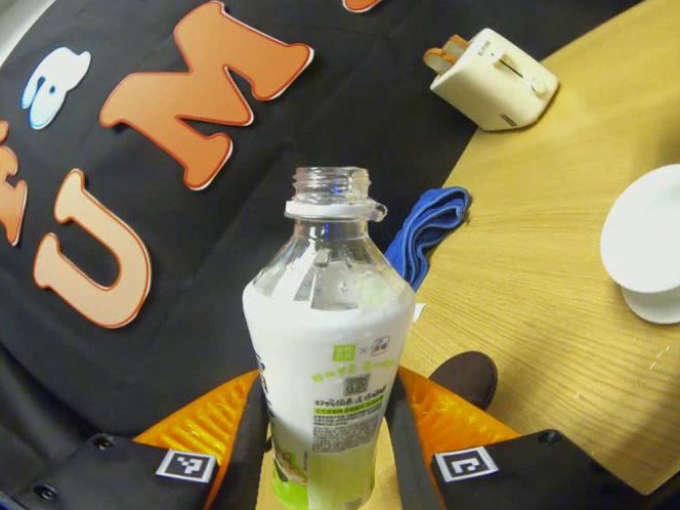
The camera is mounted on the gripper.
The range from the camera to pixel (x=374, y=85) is 21.2 inches.
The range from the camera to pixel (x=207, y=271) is 21.5 inches.
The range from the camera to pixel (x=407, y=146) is 22.9 inches.
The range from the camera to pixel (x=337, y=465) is 4.5 inches.
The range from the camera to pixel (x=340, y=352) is 3.5 inches.
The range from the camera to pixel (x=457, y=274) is 14.5 inches.
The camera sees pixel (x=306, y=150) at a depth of 21.5 inches.
